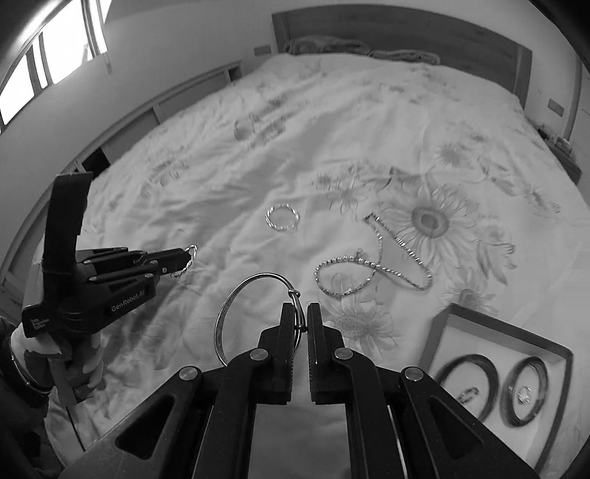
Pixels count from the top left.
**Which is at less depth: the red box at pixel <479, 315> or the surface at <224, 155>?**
The red box at pixel <479, 315>

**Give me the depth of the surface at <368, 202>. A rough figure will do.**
Approximately 10 in

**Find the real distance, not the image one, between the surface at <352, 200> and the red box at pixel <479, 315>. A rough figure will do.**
Approximately 8 in

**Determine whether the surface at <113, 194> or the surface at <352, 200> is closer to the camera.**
The surface at <352, 200>

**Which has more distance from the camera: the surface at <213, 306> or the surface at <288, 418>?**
The surface at <213, 306>

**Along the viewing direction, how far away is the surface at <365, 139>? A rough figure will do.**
Approximately 15 in

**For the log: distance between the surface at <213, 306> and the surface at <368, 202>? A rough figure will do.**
Approximately 8 in

